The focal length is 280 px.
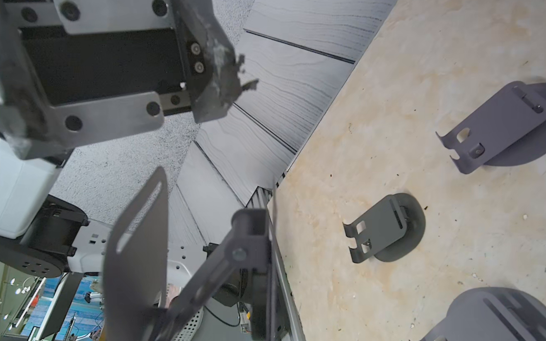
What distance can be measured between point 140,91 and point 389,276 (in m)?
0.317

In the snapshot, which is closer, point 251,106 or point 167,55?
point 167,55

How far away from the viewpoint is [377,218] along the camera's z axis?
0.355m

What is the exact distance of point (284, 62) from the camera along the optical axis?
62.0 cm

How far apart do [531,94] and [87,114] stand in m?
0.348

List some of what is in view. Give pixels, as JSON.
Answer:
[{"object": "grey-purple folding metal phone stand", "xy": [135, 278]}]

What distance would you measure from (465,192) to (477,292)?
102mm

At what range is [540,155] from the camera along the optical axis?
0.251m

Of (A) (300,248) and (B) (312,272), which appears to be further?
(A) (300,248)

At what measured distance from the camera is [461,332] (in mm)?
227

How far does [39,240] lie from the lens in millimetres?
362

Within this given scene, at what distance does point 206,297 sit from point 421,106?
1.261 ft

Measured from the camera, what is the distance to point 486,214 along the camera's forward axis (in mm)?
267

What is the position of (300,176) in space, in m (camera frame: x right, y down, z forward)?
(0.059, 0.014, 0.597)

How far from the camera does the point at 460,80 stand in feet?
1.159

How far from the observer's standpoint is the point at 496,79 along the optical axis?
1.035ft

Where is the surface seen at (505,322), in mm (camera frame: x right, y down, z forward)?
(181, 111, 207)

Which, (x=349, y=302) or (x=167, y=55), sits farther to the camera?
(x=349, y=302)
